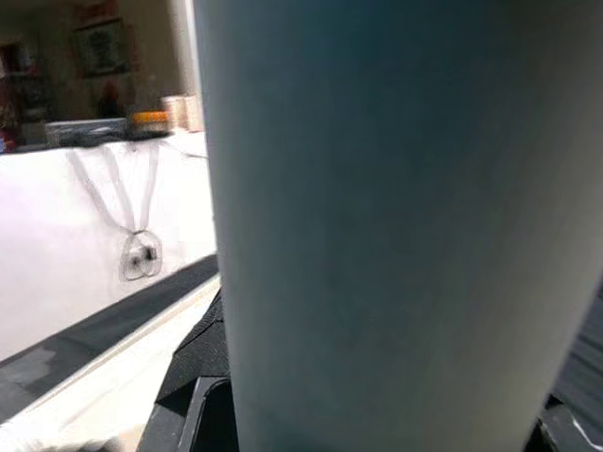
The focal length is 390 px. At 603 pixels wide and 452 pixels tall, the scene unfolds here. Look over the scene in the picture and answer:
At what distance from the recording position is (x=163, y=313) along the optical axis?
501 mm

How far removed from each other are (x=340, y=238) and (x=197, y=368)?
42mm

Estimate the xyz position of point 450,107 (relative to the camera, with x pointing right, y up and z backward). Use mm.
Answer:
(15, 12, -38)

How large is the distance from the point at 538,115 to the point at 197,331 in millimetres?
70

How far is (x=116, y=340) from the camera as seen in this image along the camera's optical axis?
17.80 inches

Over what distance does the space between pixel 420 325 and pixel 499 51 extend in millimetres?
31

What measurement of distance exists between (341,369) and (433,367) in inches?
0.47

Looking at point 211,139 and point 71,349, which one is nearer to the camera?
point 211,139

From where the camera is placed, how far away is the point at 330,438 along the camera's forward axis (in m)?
0.058

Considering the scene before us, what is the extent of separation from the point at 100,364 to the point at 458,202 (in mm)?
397

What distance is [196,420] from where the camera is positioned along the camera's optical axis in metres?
0.063

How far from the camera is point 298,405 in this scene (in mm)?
57

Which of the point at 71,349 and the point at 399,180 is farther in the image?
the point at 71,349

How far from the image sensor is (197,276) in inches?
23.78

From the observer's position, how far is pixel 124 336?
460mm

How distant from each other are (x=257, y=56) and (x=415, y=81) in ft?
0.057

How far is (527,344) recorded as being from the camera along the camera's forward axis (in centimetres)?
5.1

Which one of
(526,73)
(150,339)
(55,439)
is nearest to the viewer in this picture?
(526,73)

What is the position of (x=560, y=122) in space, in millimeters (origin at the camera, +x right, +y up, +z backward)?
(27, 11, -39)

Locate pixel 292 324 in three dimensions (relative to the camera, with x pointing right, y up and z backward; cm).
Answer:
(-0.1, -1.3, -5.2)

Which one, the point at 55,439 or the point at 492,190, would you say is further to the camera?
the point at 55,439

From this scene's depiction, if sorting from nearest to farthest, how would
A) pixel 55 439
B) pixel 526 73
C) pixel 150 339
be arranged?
pixel 526 73, pixel 55 439, pixel 150 339

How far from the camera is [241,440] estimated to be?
0.217ft
